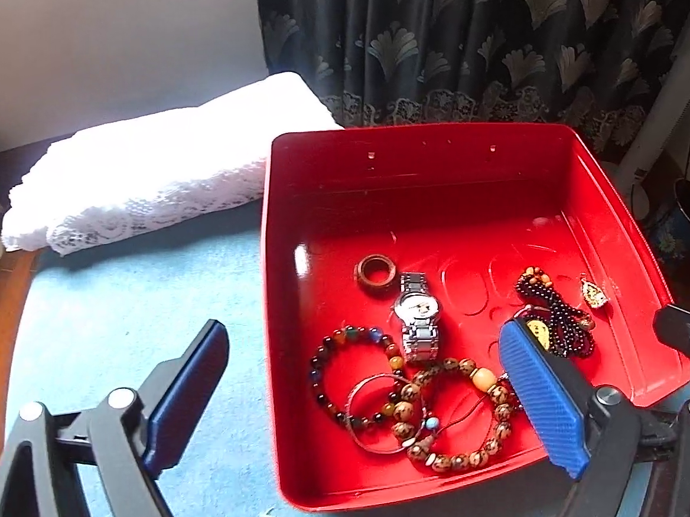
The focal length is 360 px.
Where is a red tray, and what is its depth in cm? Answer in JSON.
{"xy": [464, 203], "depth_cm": 29.8}
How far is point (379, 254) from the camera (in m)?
0.26
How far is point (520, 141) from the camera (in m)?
0.28
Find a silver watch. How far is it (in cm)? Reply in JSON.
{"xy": [415, 307], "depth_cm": 22.2}
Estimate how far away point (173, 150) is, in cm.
27.3
